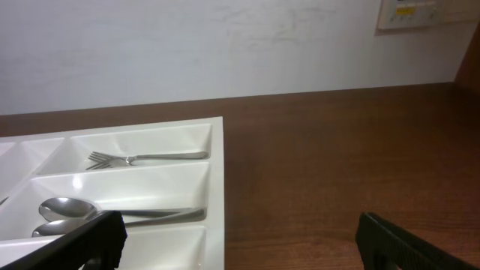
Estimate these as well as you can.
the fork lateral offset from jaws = left by 9.1 in
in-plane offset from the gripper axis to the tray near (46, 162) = left by 11.4 in, down by 4.6 in
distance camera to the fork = 16.2 in
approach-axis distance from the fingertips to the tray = 9.3 in
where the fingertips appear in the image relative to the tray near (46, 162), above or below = below
